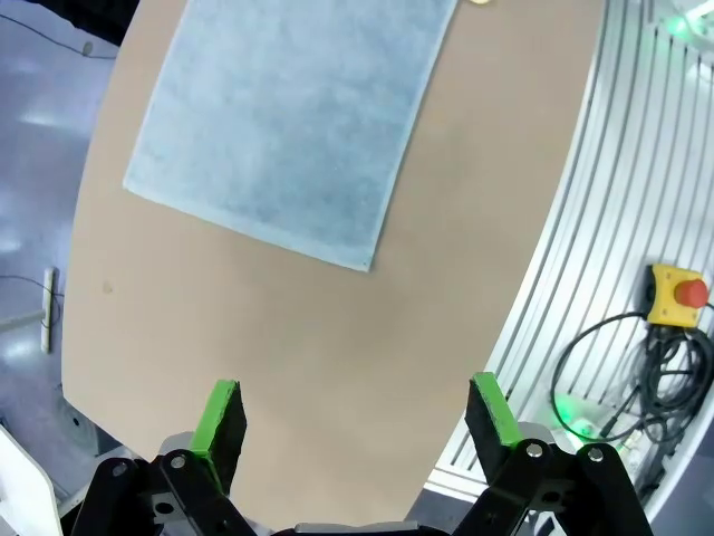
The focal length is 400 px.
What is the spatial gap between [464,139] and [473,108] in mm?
34

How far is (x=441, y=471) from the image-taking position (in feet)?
1.928

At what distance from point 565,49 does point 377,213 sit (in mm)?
275

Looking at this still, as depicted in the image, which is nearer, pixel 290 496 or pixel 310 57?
pixel 310 57

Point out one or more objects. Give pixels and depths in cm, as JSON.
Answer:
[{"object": "towel", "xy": [295, 112], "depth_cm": 41.3}]

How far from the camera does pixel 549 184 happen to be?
1.217 ft

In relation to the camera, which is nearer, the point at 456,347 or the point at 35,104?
the point at 456,347

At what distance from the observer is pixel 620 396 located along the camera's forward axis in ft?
1.667

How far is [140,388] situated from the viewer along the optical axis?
0.519 meters

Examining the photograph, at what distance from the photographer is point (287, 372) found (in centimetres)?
46.1

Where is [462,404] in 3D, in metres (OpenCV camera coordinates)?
(0.119, 0.143, 0.423)

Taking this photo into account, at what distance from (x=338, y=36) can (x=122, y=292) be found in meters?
0.431

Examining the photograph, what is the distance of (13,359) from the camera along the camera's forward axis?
184.2cm

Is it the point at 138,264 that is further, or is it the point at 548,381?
the point at 548,381

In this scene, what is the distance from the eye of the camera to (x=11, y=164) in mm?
1648

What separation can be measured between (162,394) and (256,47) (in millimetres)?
470

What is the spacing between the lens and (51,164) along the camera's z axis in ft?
5.163

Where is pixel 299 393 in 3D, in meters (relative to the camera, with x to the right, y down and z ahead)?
(-0.066, 0.139, 0.462)
